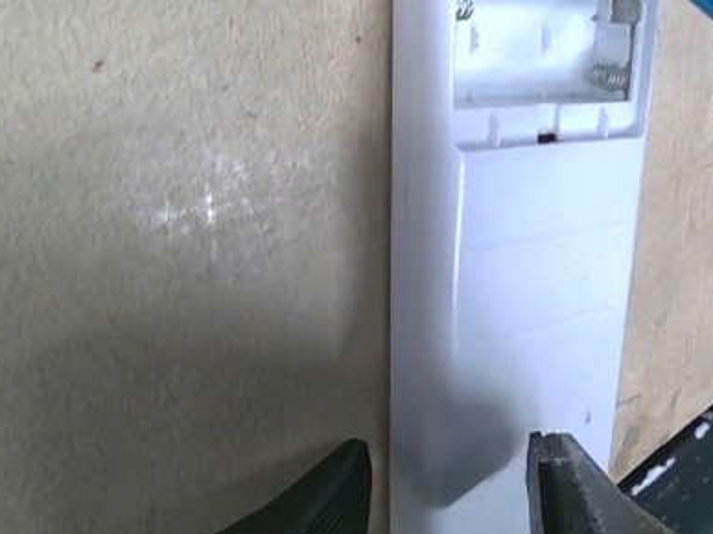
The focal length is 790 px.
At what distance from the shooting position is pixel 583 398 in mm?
159

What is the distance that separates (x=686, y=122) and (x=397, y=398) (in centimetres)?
10.2

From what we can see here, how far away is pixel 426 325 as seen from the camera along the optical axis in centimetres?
13.6

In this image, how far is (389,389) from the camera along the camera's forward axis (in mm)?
154

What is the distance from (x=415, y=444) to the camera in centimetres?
14.5

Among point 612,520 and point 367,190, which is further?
point 367,190

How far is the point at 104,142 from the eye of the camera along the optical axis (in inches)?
4.53

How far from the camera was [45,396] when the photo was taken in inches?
4.70

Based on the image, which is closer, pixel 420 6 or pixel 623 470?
pixel 420 6

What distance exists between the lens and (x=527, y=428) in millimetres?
151

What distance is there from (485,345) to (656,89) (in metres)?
0.08

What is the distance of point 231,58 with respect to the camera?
122mm

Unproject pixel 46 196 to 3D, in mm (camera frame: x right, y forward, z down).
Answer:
(-40, 113, -9)

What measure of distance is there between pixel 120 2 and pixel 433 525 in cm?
10.0

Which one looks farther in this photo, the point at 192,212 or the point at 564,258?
the point at 564,258

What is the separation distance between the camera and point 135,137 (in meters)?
0.12

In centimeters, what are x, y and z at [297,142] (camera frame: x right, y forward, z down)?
(-0.9, 13.1, -2.0)

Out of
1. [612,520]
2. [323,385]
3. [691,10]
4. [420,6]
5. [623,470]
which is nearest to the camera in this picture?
[612,520]

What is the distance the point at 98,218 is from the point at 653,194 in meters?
0.13

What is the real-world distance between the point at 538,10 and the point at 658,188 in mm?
66

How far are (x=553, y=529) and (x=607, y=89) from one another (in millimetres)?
86

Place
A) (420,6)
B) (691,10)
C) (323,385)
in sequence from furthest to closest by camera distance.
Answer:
(691,10) → (323,385) → (420,6)

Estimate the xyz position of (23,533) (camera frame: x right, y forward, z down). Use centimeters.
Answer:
(-4.8, 12.2, 3.9)
